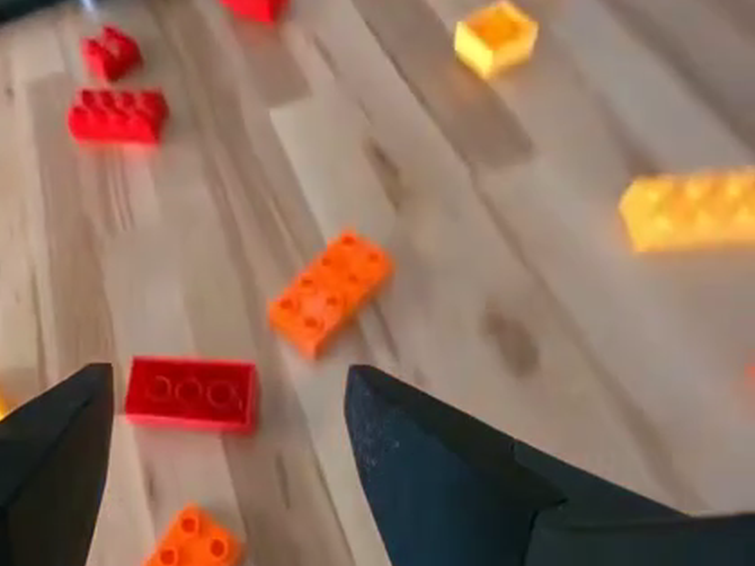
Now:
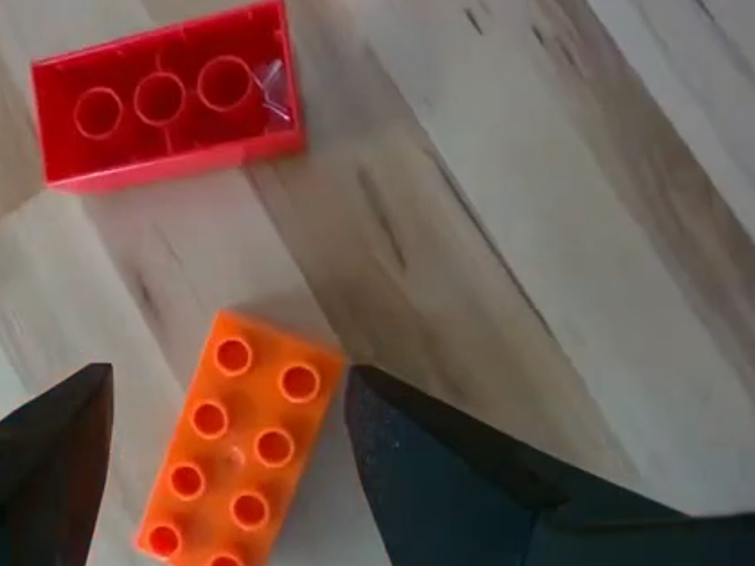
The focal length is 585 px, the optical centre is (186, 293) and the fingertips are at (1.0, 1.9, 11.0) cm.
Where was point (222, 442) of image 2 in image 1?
out of view
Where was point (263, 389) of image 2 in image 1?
[198, 548]
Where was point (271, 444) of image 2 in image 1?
out of view
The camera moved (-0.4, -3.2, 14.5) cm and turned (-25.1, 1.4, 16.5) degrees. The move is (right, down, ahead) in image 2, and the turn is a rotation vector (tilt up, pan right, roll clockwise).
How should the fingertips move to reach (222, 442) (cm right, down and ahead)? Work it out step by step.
In image 1: out of view, so can't triangulate
Depth by eye ≈ 13.6 cm
Right of the camera = (x − centre x) × depth ÷ focal length = (222 − 186) × 13.6 ÷ 585 = 0.8 cm
Down from the camera = (y − centre y) × depth ÷ focal length = (442 − 293) × 13.6 ÷ 585 = 3.5 cm
Offset = (right, down, depth) − fingertips = (0.8, 3.5, 13.6) − (1.0, 1.9, 11.0) = (-0.2, 1.6, 2.6) cm
If I closed now, would that point be between the fingertips? no
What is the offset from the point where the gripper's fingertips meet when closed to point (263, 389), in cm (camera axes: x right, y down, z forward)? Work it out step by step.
In image 1: (198, 548)
Lens distortion: small
Corrected for the turn = (198, 548) rotated by (25.1, -1.4, -16.5) degrees = (214, 270)
Shift in y = 270 − 389 = -119 px
Pixels from centre = 270 − 293 = -23 px
Depth = (focal length × move down − pixels from centre × move ahead) ÷ shift = (585 × (-3.2) − (-23) × 14.5) ÷ (-119) = (-1872 − (-333.5)) ÷ (-119) = -1538.5 ÷ (-119) = 12.9 cm
Right of the camera = (x − centre x) × depth ÷ focal length = (263 − 186) × 12.9 ÷ 585 = 1.7 cm
Down from the camera = (y − centre y) × depth ÷ focal length = (389 − 293) × 12.9 ÷ 585 = 2.1 cm
Offset = (right, down, depth) − fingertips = (1.7, 2.1, 12.9) − (1.0, 1.9, 11.0) = (0.7, 0.2, 1.9) cm
If I closed now, would that point be between the fingertips? no
